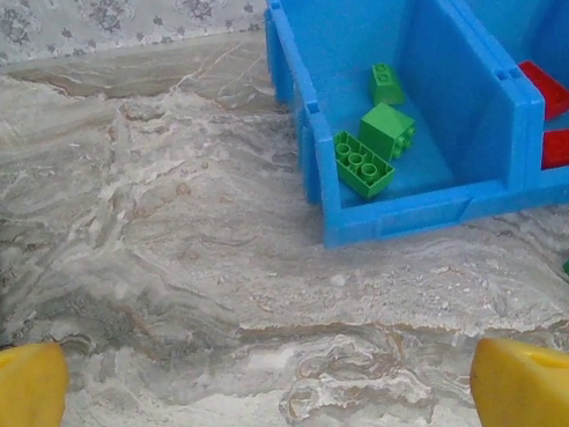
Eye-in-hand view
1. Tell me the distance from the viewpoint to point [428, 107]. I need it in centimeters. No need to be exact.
45 cm
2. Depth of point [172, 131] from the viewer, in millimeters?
469 mm
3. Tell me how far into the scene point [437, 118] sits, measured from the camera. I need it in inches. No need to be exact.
17 in
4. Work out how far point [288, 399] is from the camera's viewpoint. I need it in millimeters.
321 mm
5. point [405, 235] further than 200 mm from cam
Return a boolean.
true
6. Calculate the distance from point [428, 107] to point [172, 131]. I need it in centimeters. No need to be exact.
26 cm
